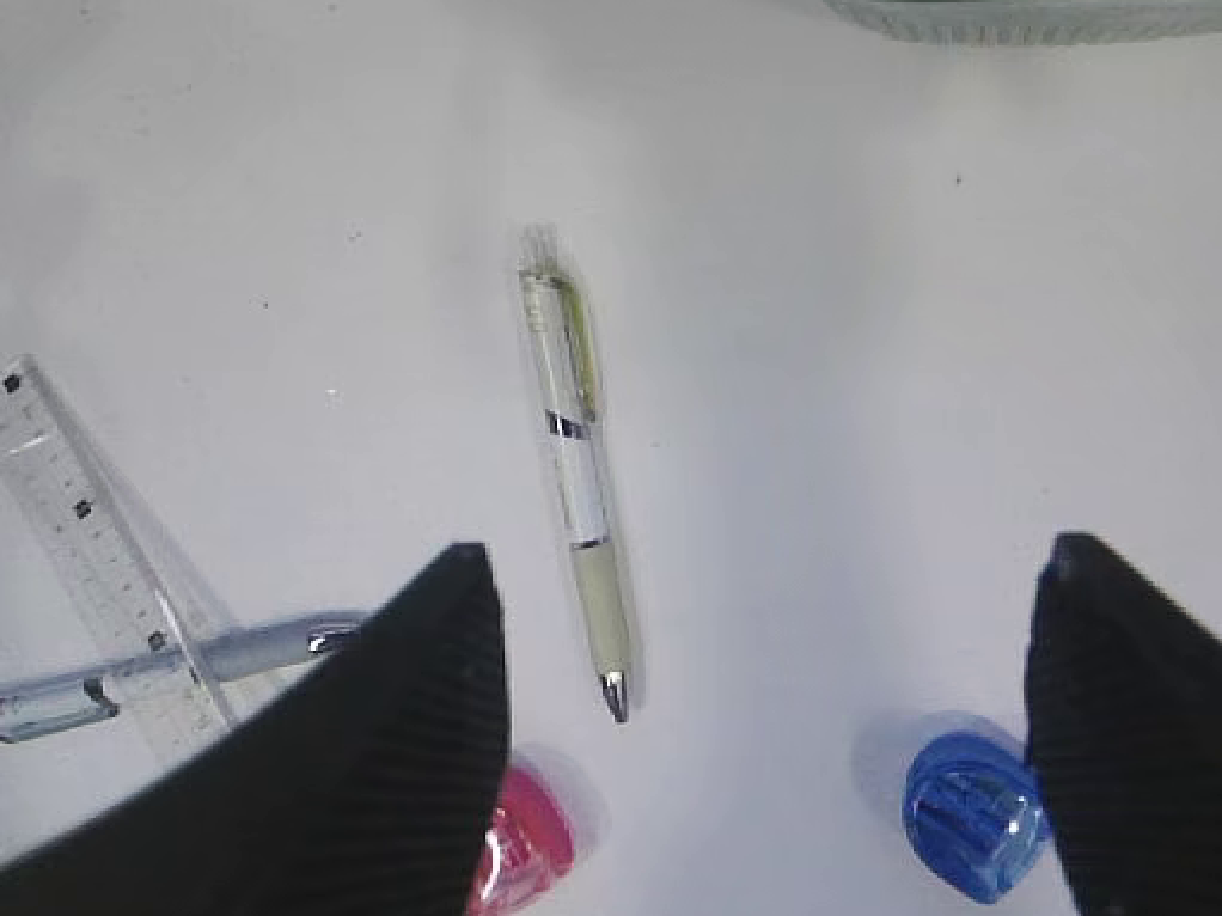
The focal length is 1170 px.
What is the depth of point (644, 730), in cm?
35.9
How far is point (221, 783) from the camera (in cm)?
7.7
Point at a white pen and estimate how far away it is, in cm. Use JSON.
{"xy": [555, 312], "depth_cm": 35.3}
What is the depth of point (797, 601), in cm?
35.0
